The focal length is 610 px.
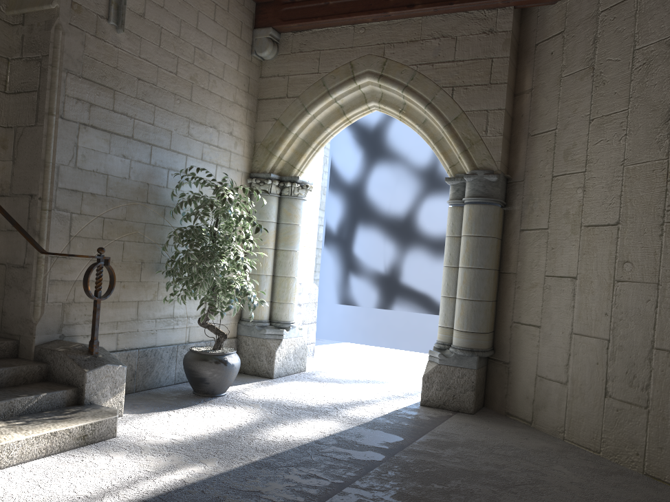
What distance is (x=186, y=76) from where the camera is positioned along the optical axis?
4504mm

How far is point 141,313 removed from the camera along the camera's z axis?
4.21m

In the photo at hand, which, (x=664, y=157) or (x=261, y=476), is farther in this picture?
(x=664, y=157)

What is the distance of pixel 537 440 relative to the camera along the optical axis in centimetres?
377

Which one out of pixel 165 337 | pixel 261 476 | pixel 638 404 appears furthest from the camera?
pixel 165 337

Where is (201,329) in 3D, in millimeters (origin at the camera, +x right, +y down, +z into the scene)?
(-1060, 627, 4822)

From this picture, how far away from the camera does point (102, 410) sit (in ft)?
10.5

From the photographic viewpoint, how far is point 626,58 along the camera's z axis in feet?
12.0

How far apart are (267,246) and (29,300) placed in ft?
7.03

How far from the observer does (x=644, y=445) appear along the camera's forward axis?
3.25m

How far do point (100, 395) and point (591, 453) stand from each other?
286 centimetres

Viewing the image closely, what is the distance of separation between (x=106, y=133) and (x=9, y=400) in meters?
1.74

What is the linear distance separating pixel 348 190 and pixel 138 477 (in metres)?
4.81

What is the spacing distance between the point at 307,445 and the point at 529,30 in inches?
133

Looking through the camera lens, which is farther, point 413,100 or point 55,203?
point 413,100

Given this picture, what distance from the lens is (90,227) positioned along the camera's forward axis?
12.4 ft

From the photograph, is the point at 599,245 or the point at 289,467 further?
the point at 599,245

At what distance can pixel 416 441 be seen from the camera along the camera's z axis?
3514 mm

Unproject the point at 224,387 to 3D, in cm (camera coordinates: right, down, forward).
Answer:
(-78, 96, 425)

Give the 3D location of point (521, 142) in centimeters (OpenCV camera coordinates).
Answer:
(138, -80, 454)

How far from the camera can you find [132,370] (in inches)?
163

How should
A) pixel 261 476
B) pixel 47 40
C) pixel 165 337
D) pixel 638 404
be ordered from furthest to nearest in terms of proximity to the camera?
1. pixel 165 337
2. pixel 47 40
3. pixel 638 404
4. pixel 261 476

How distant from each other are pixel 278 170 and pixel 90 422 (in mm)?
2927
